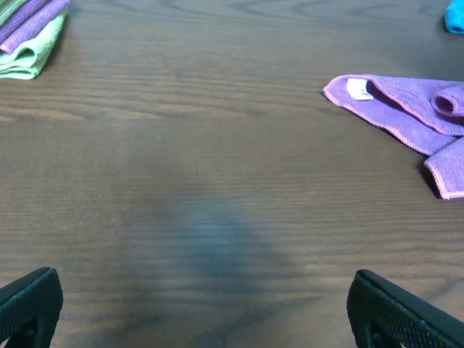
How far are the tips of the gripper jaws from the purple cloth at (435,114)? [centimetres] 36.0 centimeters.
